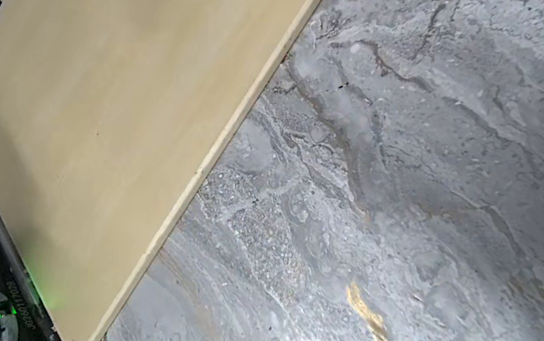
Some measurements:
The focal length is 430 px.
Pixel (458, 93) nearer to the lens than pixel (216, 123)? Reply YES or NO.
YES
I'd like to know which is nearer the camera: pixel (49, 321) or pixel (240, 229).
pixel (240, 229)
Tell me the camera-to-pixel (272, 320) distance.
8.7 in
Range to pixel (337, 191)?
8.4 in
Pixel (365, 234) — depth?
8.1 in
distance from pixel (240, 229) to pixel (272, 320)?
1.9 in
